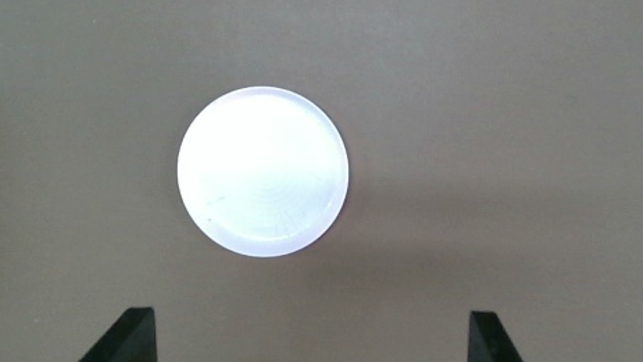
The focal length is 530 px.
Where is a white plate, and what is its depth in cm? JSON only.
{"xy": [263, 158], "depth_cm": 58.1}
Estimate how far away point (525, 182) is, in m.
0.579
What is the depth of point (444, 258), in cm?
58.6
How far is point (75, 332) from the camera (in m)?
0.608
